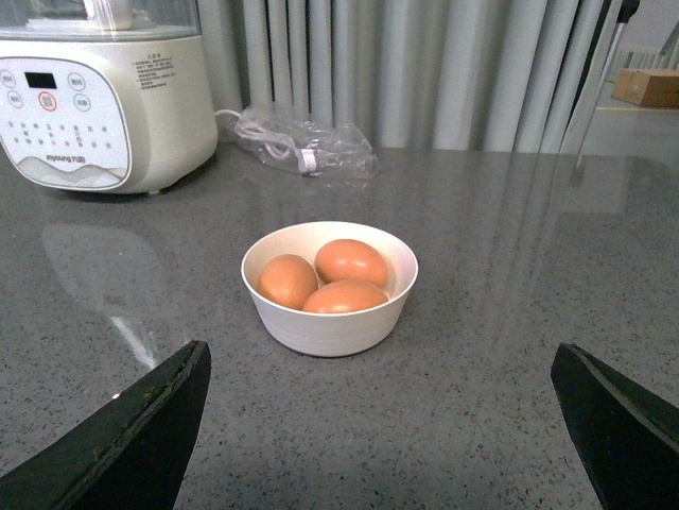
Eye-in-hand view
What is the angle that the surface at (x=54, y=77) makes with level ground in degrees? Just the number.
89
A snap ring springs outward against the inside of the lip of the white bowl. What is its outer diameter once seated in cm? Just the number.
11.2
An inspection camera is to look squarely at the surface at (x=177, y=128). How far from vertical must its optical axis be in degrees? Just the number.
88
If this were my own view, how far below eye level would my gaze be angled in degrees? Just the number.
30
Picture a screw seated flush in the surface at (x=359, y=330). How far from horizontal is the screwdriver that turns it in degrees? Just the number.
15
